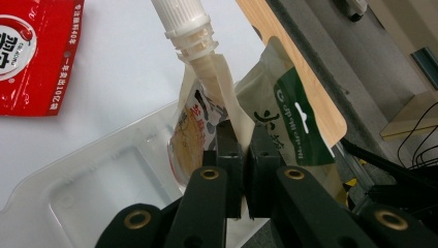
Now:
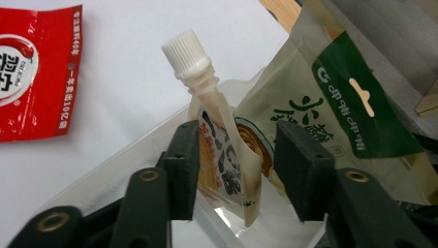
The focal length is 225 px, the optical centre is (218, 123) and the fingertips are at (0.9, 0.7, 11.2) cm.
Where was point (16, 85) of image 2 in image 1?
[12, 64]
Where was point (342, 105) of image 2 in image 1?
[291, 122]
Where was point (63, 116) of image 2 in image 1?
[55, 98]
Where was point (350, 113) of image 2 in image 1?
[296, 128]
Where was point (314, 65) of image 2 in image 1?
[275, 87]
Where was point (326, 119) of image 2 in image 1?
[280, 131]
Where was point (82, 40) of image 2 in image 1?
[80, 31]
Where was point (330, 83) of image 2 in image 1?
[284, 103]
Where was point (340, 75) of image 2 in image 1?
[291, 99]
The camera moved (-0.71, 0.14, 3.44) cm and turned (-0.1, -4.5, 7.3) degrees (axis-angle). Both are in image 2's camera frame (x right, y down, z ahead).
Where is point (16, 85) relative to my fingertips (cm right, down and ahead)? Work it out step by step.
Same point in image 1: (12, 64)
Lens distortion: small
With the camera's turn undone = (12, 64) rotated by (0.1, 4.5, -7.3) degrees = (37, 91)
Shift in x = 37 - 16 = 21 px
Pixels from centre = 37 - 218 = -181 px
Depth = (focal length * move right - pixels from centre * move ahead) / shift = (225 * (-0.71) - (-181) * 3.44) / 21 = (-159.75 - (-622.64)) / 21 = 462.89 / 21 = 22.0 cm
Right of the camera ~ -20.0 cm
Down from the camera ~ -3.8 cm
Offset = (right, down, depth) - fingertips = (-20.0, -3.8, 22.0) - (0.9, 0.7, 11.2) = (-20.9, -4.5, 10.8) cm
Between the fingers? no
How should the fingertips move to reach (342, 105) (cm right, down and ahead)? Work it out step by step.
Same point in image 1: (291, 122)
Lens distortion: small
With the camera's turn undone = (291, 122) rotated by (0.1, 4.5, -7.3) degrees = (310, 111)
Shift in x = 310 - 342 = -32 px
Pixels from centre = 310 - 218 = 92 px
Depth = (focal length * move right - pixels from centre * move ahead) / shift = (225 * (-0.71) - 92 * 3.44) / (-32) = (-159.75 - 316.48) / (-32) = -476.23 / (-32) = 14.9 cm
Right of the camera = (x - centre x) * depth / focal length = (342 - 218) * 14.9 / 225 = 8.2 cm
Down from the camera = (y - centre y) * depth / focal length = (105 - 123) * 14.9 / 225 = -1.2 cm
Offset = (right, down, depth) - fingertips = (8.2, -1.2, 14.9) - (0.9, 0.7, 11.2) = (7.3, -1.9, 3.7) cm
Between the fingers? no
